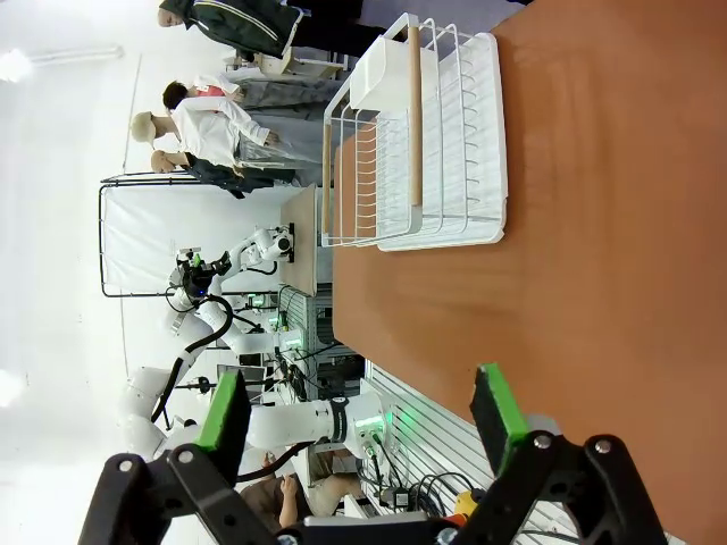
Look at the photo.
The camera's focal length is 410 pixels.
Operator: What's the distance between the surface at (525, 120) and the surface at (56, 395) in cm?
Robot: 493
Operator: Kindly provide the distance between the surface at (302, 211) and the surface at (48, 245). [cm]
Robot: 334
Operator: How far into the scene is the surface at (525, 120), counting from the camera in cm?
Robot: 48
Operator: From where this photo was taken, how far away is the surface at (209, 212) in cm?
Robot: 316
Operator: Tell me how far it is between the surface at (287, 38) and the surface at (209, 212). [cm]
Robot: 156
